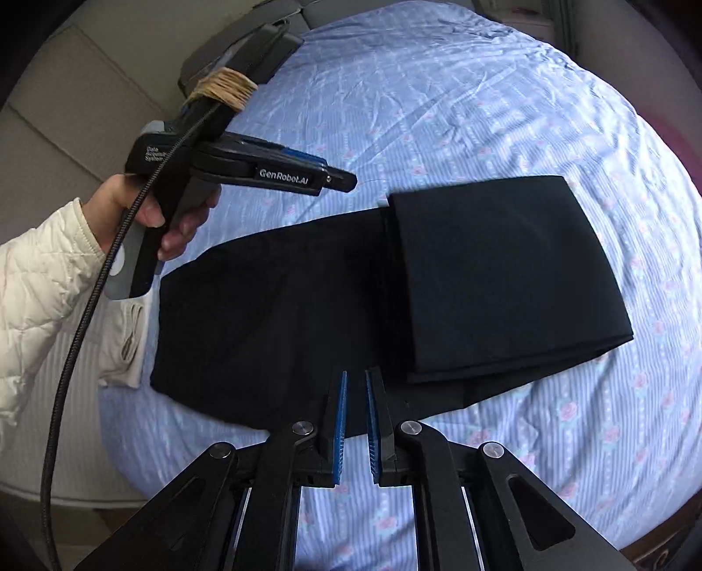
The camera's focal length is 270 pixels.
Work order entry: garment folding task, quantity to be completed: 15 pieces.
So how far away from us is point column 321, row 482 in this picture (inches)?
2.5
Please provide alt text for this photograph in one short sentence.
A hand holds a gripper device above folded black fabric on a blue patterned bedspread.
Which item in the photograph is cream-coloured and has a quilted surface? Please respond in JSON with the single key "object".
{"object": "jacket sleeve"}
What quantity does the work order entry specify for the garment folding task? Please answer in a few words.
15 pieces
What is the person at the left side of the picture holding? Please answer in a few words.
A black hand-held gripper device
